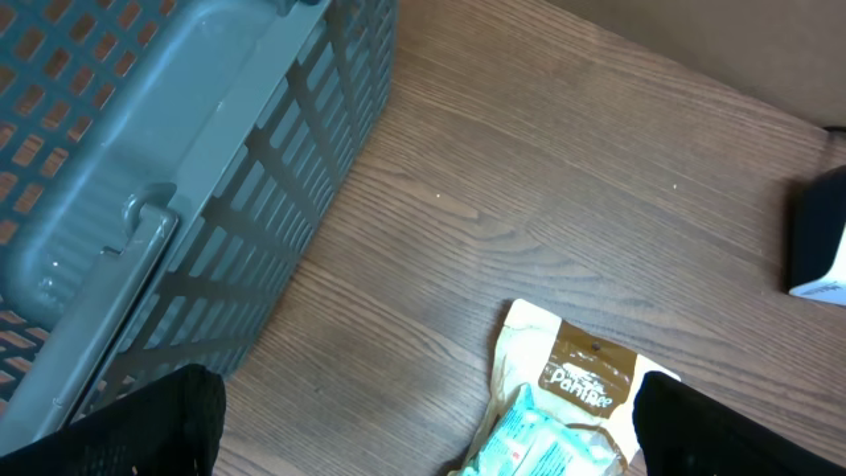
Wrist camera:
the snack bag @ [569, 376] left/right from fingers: right: 0.12 meters
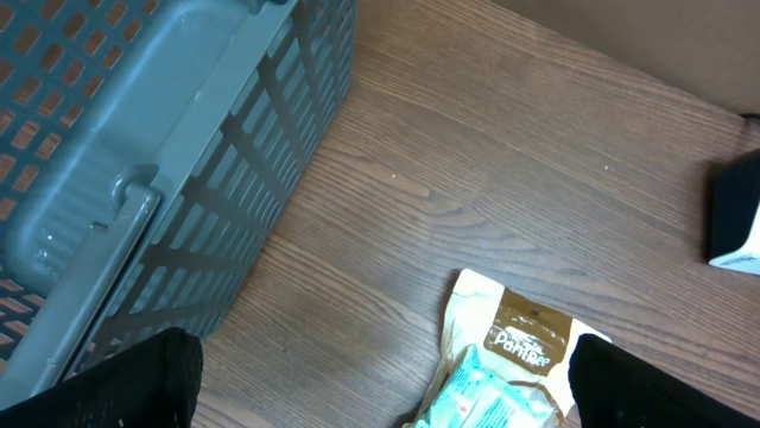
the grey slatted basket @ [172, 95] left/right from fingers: left: 0.23 meters
